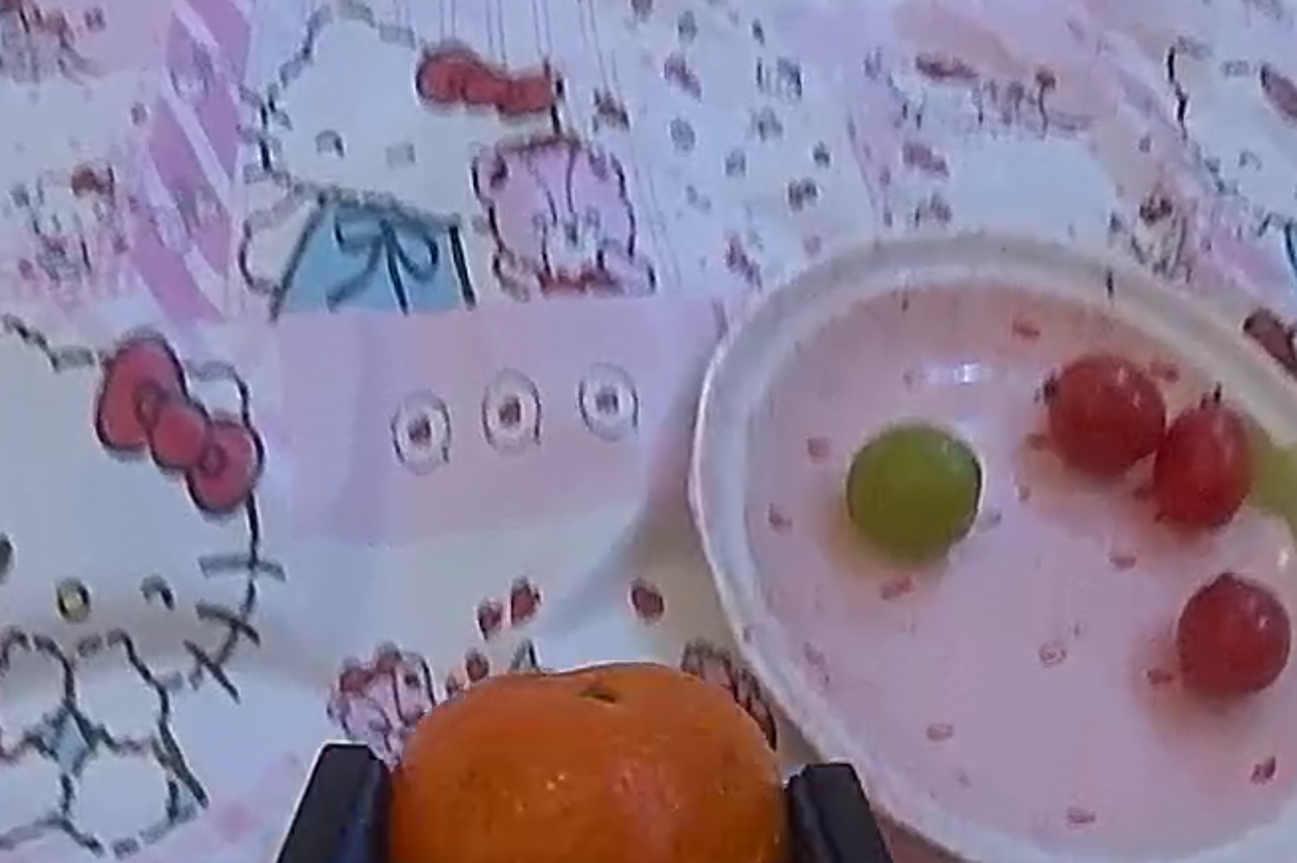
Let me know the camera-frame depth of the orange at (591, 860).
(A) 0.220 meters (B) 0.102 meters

B

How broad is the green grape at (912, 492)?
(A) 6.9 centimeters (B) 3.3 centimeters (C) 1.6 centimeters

B

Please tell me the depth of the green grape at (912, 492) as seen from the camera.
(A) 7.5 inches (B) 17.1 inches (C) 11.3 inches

C

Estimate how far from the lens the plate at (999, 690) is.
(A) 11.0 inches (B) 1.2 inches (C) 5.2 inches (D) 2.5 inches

A

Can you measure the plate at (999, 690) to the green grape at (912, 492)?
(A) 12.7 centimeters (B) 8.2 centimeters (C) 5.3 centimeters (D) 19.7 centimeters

C

